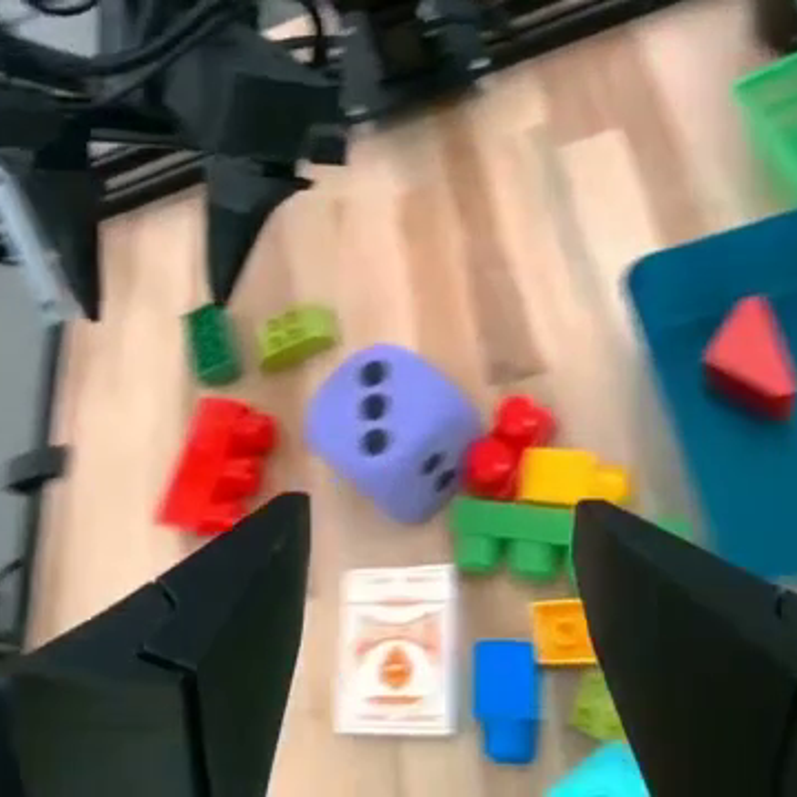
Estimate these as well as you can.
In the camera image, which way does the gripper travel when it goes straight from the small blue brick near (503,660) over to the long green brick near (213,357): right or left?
Left
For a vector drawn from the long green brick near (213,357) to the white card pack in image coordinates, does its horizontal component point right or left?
Right
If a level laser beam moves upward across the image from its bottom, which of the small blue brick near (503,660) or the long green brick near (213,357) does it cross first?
The small blue brick
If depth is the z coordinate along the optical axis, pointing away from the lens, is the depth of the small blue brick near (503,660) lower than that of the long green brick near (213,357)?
Yes
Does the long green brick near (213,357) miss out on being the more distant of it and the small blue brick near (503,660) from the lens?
No
